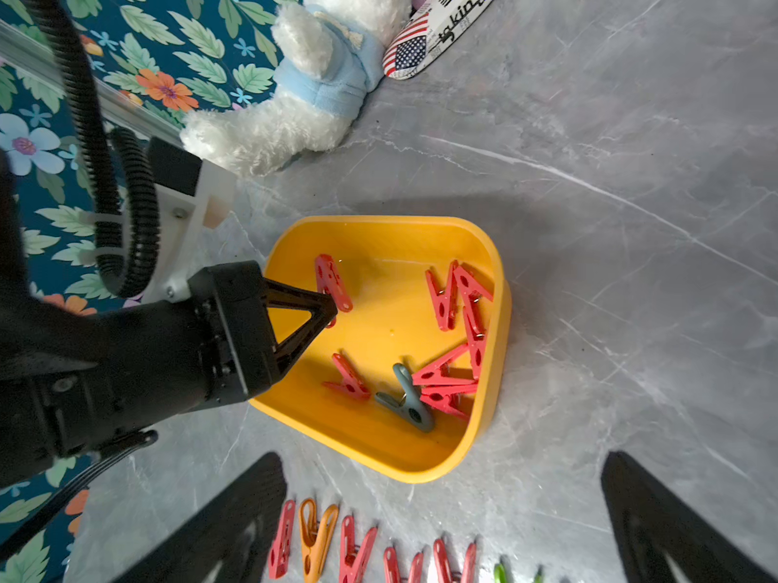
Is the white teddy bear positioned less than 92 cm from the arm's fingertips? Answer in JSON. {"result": true}
